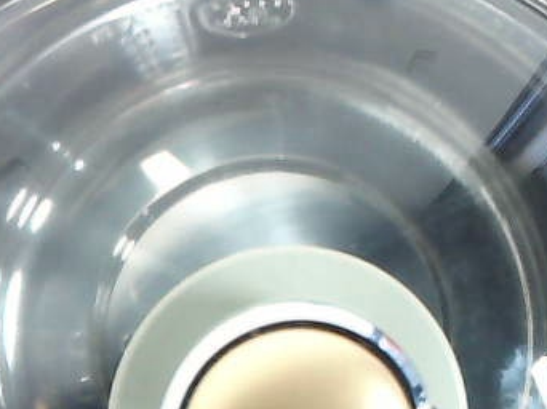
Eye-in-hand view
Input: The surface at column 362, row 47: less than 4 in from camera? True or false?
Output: false
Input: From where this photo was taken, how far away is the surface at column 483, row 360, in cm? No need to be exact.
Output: 23 cm
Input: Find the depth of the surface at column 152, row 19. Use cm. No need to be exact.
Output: 17 cm
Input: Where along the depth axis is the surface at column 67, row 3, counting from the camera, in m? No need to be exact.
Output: 0.16 m
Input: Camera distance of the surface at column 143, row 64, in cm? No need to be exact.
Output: 18 cm
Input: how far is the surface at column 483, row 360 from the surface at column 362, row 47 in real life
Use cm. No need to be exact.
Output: 11 cm
